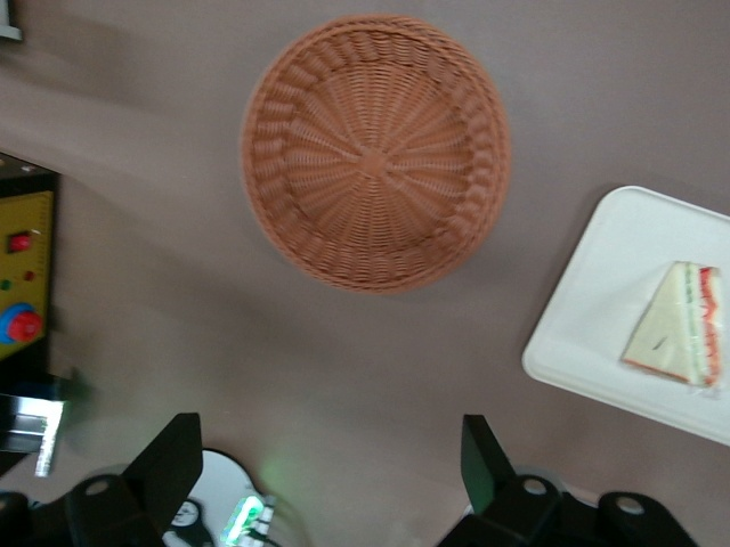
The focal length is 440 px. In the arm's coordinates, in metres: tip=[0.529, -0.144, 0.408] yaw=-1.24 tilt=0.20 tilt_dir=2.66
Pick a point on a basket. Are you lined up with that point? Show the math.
Basket: pixel (376, 145)
Going straight down, the gripper lands at: (402, 226)
Error right in the picture ≈ -0.031 m
Error up in the picture ≈ 0.095 m
Picture right, in the arm's axes = (cos(yaw), sin(yaw)) = (cos(-1.24), sin(-1.24)) = (0.325, -0.946)
Picture up, in the arm's axes = (-sin(yaw), cos(yaw)) = (0.946, 0.325)
Move = error right * picture right + error up * picture up = -0.031 * (0.325, -0.946) + 0.095 * (0.946, 0.325) = (0.080, 0.060) m
Goal = tip + move = (0.529, -0.144) + (0.080, 0.060) = (0.609, -0.084) m
Distance to move = sqrt(0.080^2 + 0.060^2) = 0.100 m
Lined up (within 0.02 m)? 0.100 >= 0.02, so no
